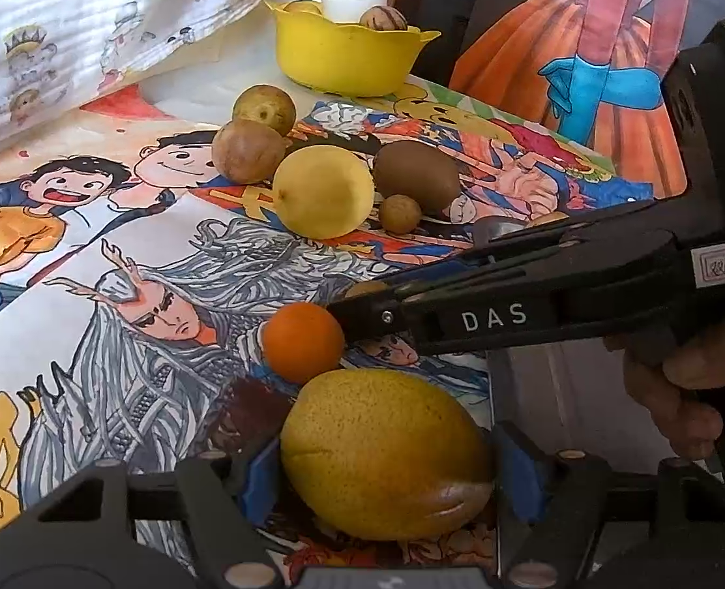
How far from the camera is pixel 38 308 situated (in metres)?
0.166

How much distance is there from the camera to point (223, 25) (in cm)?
43.9

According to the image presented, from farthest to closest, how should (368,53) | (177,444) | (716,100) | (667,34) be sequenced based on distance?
(667,34), (368,53), (177,444), (716,100)

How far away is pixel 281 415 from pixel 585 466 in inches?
4.44

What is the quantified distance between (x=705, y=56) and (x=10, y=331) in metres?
0.259

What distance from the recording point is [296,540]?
0.436 feet

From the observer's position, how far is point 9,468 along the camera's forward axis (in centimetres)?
11.2

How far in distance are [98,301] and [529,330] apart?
0.548 ft

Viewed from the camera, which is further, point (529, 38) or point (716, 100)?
point (529, 38)

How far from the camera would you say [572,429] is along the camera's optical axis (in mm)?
203

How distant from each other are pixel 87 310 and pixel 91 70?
0.226 meters

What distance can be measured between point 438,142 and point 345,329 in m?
0.316

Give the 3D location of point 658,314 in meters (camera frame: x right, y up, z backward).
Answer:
(0.085, -0.005, -0.121)

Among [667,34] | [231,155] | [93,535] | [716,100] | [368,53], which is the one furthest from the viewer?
[667,34]

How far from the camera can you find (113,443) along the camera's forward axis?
13.6 centimetres

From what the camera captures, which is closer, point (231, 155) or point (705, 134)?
point (705, 134)

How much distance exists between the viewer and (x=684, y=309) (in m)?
0.118

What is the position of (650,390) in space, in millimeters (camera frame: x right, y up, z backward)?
(106, -34, -153)

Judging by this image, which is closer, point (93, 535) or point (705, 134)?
point (93, 535)

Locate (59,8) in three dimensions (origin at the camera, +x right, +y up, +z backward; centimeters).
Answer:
(-19.5, 18.3, -22.3)

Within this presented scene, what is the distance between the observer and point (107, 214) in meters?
0.260

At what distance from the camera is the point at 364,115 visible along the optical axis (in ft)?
1.562

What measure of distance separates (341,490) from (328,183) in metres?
0.180
